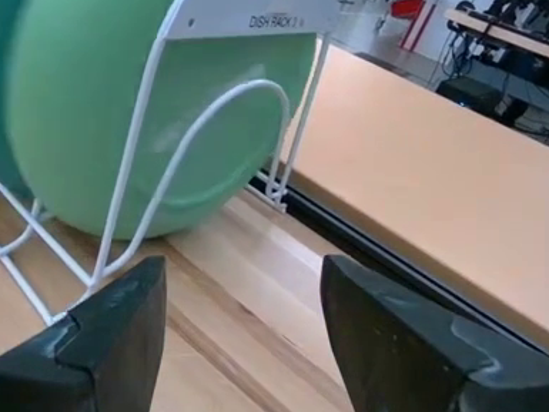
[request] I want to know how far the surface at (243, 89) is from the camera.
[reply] Around 0.280 m
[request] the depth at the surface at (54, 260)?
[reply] Around 0.309 m
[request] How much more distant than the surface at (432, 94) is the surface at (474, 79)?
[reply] Around 1.611 m
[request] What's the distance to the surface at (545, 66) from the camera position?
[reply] Around 2.696 m
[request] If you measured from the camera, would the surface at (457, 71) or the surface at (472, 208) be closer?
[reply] The surface at (472, 208)
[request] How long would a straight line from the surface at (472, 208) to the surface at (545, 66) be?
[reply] Around 2.467 m
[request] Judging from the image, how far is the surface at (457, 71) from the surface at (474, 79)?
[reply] Around 0.129 m
